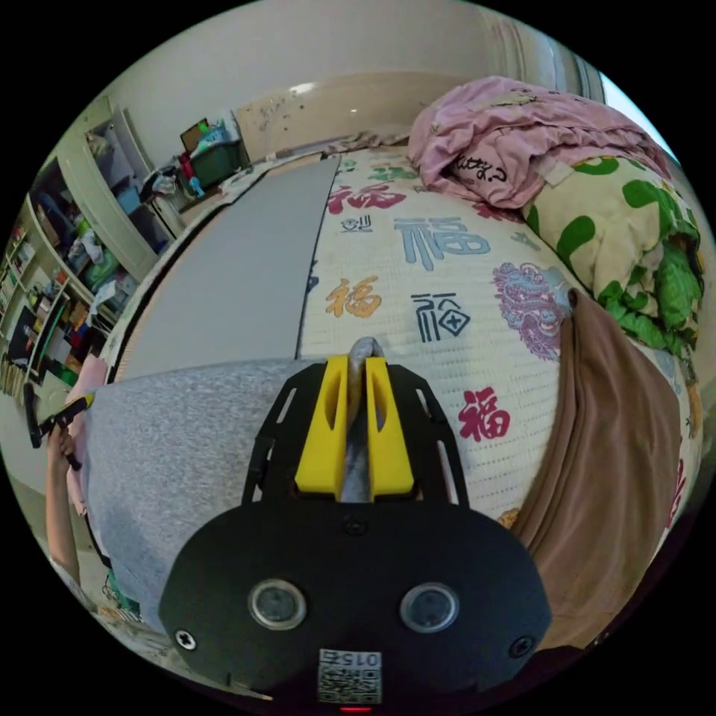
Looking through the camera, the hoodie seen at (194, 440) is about 19.4 cm away.
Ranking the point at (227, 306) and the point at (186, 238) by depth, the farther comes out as the point at (186, 238).
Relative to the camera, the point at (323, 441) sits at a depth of 7.4 cm.
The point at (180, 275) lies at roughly 38.6 cm from the camera.
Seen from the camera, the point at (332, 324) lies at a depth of 25.0 cm.
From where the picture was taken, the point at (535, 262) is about 25.9 cm away.
